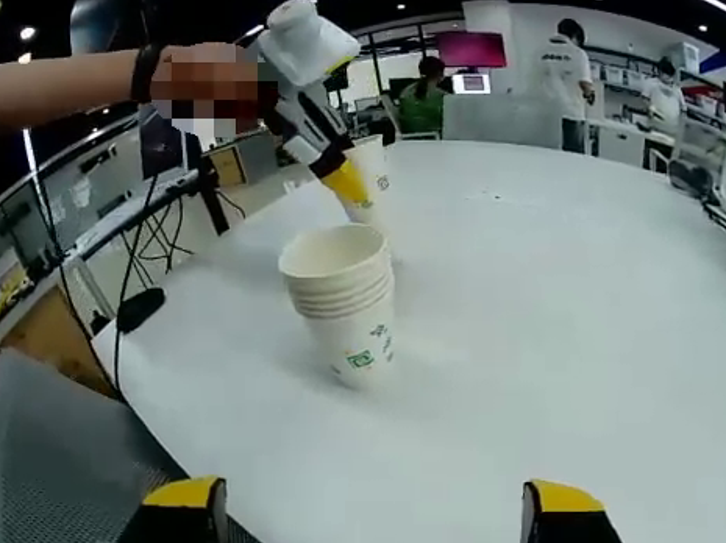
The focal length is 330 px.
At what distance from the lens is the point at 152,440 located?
0.243 m

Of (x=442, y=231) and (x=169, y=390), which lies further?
(x=442, y=231)

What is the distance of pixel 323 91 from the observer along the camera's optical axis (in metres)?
0.297

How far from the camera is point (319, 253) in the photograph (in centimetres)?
25.0

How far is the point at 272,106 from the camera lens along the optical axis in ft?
0.815

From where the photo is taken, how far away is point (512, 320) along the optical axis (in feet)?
0.955

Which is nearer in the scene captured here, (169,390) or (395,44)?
(169,390)

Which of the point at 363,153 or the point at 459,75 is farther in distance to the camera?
the point at 459,75

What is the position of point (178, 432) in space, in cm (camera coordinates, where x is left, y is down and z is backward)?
(17.5, 14.3, -24.4)

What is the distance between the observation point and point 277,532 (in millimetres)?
159

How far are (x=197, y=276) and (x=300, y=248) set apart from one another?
0.366m

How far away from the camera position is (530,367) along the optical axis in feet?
0.785

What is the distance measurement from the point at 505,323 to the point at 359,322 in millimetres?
157

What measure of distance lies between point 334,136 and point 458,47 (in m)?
3.066

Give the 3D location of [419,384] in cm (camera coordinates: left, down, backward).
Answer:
(-4.5, 9.0, -25.0)

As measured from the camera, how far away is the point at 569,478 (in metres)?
0.151

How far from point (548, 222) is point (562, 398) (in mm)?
339

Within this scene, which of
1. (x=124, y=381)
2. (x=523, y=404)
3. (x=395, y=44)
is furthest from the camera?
(x=395, y=44)

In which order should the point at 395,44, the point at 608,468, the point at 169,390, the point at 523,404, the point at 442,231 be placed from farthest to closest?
the point at 395,44 > the point at 442,231 > the point at 169,390 > the point at 523,404 > the point at 608,468

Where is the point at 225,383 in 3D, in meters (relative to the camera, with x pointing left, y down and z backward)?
(0.137, 0.106, -0.290)

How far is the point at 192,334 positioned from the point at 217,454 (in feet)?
0.642

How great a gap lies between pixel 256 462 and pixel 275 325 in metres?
0.167

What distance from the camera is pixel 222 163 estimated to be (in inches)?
160.24
